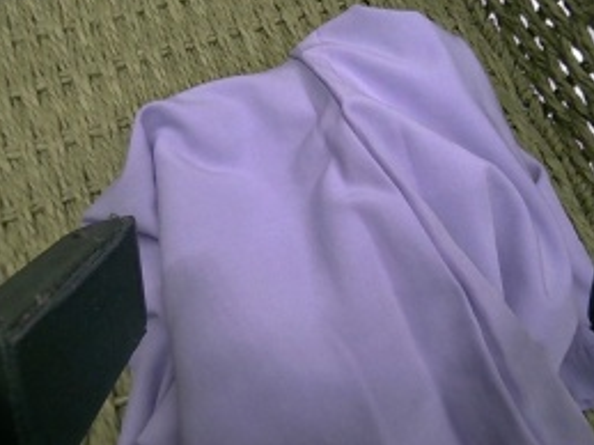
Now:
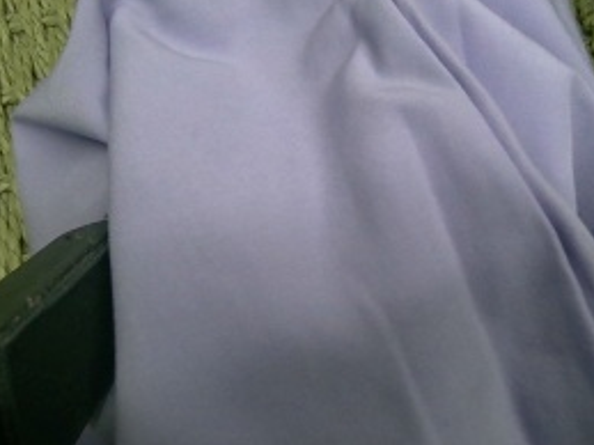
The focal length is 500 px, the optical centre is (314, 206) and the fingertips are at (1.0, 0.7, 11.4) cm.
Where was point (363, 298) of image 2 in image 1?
[339, 343]
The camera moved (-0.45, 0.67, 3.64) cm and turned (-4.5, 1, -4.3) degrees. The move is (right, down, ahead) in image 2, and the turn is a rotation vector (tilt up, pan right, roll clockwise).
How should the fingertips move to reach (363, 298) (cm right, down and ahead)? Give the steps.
Same point in image 1: (339, 343)
Lens distortion: small
With the camera's turn undone = (339, 343) rotated by (4.5, -1, 4.3) degrees = (321, 303)
Disparity in x = 321 − 363 = -42 px
Pixels from centre = 321 − 314 = 7 px
Depth = (focal length × move right − pixels from centre × move ahead) ÷ disparity = (500 × (-0.45) − 7 × 3.64) ÷ (-42) = (-225 − 25.48) ÷ (-42) = -250.48 ÷ (-42) = 6.0 cm
Right of the camera = (x − centre x) × depth ÷ focal length = (363 − 314) × 6.0 ÷ 500 = 0.6 cm
Down from the camera = (y − centre y) × depth ÷ focal length = (298 − 206) × 6.0 ÷ 500 = 1.1 cm
Offset = (right, down, depth) − fingertips = (0.6, 1.1, 6.0) − (1.0, 0.7, 11.4) = (-0.4, 0.4, -5.4) cm
Would the fingertips close on that exact spot? no
